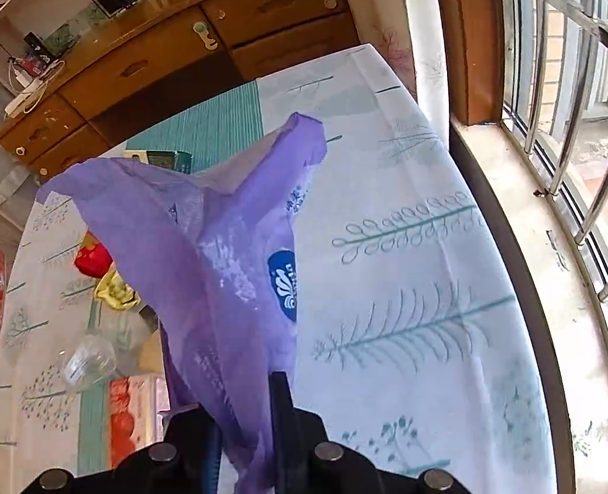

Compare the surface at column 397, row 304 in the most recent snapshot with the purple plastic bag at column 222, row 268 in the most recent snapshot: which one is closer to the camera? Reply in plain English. The purple plastic bag at column 222, row 268 in the most recent snapshot.
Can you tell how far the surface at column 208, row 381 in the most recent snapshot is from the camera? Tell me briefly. 8.9 cm from the camera.
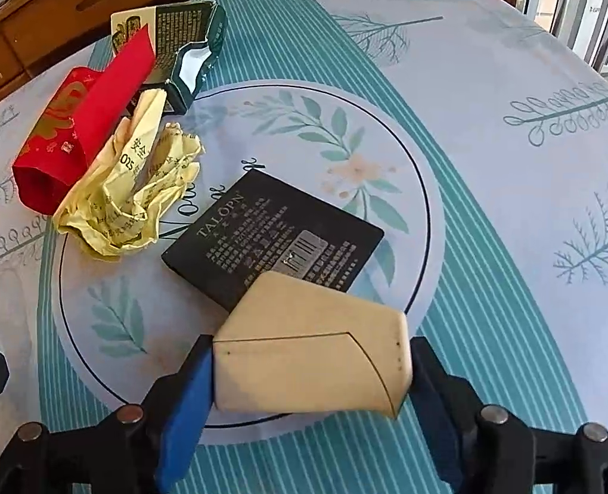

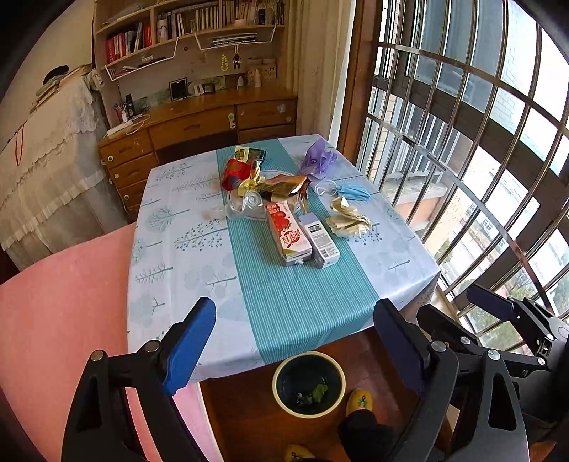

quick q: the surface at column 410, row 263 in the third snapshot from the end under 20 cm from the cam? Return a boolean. false
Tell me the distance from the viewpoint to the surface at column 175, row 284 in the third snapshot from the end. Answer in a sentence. It's roughly 9.1 cm from the lens.
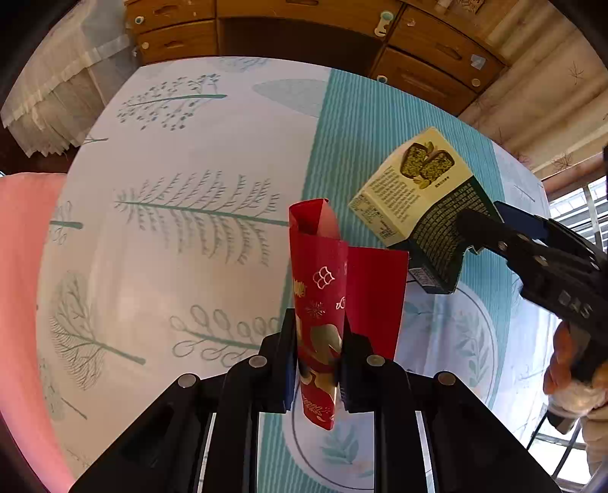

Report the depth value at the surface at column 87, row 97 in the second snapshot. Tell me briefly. 13.5 cm, roughly.
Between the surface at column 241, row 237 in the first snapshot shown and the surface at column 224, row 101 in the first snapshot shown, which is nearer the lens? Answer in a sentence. The surface at column 241, row 237 in the first snapshot shown is closer.
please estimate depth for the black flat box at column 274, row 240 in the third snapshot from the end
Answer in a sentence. It's roughly 15.1 cm from the lens.
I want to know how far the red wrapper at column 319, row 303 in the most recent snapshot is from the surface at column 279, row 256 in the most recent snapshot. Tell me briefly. Best guess: 5.6 cm.
